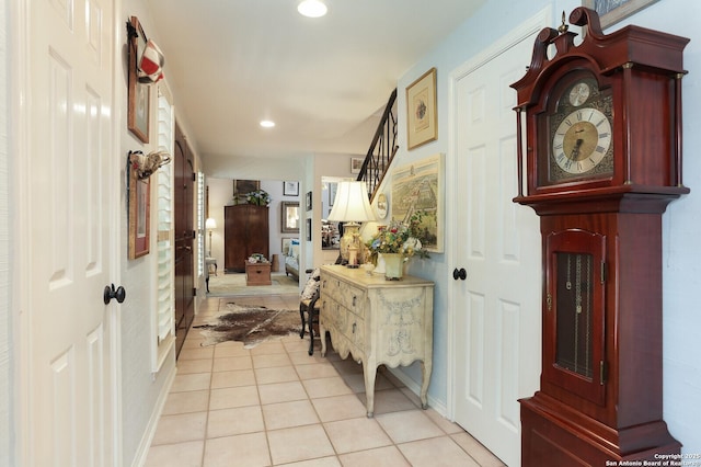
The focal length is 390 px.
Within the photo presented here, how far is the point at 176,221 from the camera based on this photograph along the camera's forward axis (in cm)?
347

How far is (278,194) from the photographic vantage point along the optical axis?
423 inches

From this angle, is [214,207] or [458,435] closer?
[458,435]

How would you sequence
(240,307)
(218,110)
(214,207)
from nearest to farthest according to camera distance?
(218,110)
(240,307)
(214,207)

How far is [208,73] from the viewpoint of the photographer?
121 inches

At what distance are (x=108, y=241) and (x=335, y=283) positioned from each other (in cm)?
185

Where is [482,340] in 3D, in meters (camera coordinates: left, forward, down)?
(-0.72, 2.13, 0.58)

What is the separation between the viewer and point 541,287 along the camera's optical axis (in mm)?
1556

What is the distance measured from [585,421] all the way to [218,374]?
271cm

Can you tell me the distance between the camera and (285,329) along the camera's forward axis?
15.1ft

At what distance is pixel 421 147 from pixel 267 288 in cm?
543

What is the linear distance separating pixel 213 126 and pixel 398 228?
3.05m

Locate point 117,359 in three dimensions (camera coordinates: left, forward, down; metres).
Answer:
(0.94, 1.59, 0.51)

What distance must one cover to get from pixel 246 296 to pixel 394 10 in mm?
5445

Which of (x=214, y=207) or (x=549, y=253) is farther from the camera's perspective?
(x=214, y=207)

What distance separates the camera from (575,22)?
4.03 feet

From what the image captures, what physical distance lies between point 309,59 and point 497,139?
1.56m

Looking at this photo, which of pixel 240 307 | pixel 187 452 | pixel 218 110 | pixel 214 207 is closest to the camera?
pixel 187 452

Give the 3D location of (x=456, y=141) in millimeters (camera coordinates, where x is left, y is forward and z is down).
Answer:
(-638, 2367, -552)

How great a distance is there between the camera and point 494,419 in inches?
80.2

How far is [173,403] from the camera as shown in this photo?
103 inches

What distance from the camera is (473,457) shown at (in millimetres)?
2021

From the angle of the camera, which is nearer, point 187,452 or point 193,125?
point 187,452
